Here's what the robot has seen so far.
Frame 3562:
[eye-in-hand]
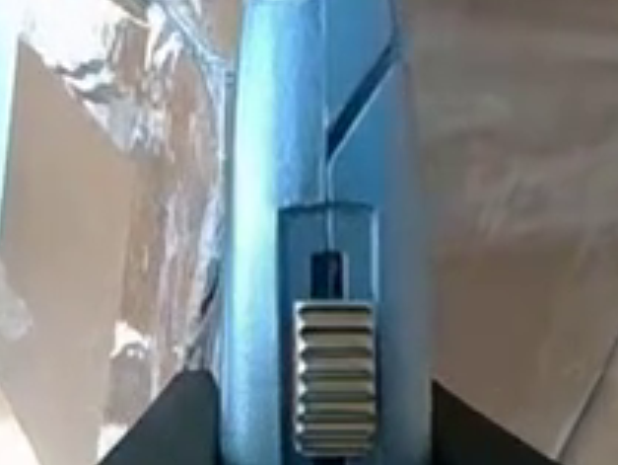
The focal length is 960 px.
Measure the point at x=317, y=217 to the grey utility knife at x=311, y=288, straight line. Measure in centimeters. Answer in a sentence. The Euclidean distance from the point at x=317, y=217 to the grey utility knife at x=311, y=288 measures 0.6cm.
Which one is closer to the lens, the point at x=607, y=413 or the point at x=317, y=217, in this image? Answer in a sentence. The point at x=607, y=413 and the point at x=317, y=217 differ in depth, and the closer of them is the point at x=317, y=217.
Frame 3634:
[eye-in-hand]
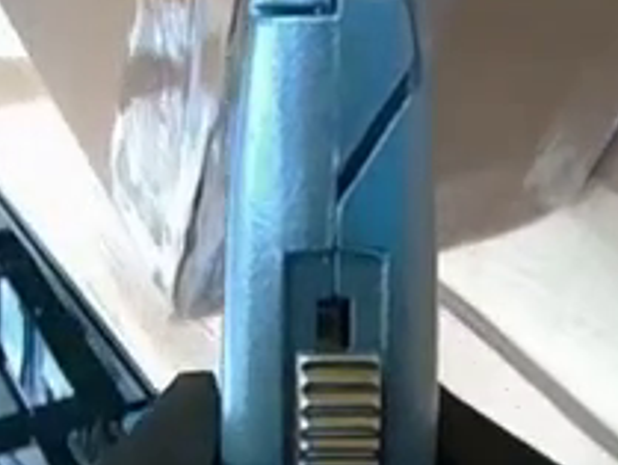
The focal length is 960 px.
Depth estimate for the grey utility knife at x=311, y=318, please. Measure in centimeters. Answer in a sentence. The range from the camera to the grey utility knife at x=311, y=318 is 7.7cm.
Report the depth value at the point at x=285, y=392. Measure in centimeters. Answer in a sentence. The z-distance from the camera to the point at x=285, y=392 is 7.8cm.
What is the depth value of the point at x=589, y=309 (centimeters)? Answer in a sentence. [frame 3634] From where the picture was taken, the point at x=589, y=309 is about 20.2cm away.
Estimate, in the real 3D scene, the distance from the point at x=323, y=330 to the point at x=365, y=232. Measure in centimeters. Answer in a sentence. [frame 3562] The point at x=323, y=330 and the point at x=365, y=232 are 0.9cm apart.
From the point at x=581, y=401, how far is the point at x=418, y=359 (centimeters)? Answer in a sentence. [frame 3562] The point at x=581, y=401 and the point at x=418, y=359 are 12.1cm apart.
